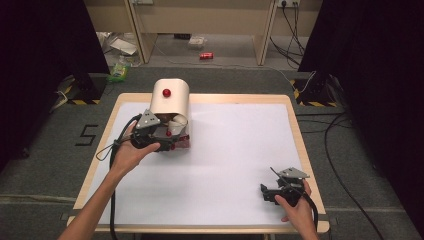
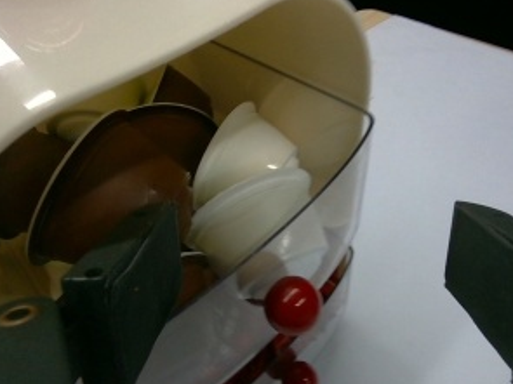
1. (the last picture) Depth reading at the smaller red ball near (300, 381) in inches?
6.6 inches
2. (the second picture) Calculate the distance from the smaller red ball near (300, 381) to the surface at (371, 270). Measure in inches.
4.8 inches
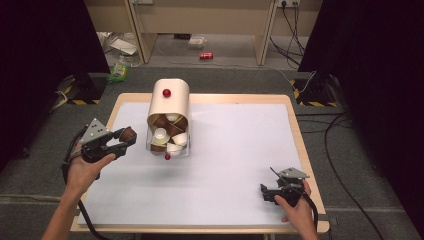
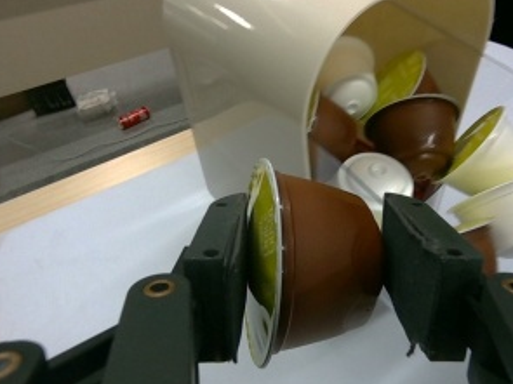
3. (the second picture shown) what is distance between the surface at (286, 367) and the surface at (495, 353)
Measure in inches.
5.5 inches
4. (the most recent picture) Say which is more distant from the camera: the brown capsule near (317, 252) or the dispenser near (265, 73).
the dispenser
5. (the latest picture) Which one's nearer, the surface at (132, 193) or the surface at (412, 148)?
the surface at (412, 148)
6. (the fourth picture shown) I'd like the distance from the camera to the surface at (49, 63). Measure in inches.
58.3 inches
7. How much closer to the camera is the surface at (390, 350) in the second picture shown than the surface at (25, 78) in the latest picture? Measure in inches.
49.2 inches
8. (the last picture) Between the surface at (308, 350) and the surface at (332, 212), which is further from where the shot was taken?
the surface at (308, 350)
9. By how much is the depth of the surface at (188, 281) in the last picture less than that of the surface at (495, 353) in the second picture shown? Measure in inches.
5.8 inches
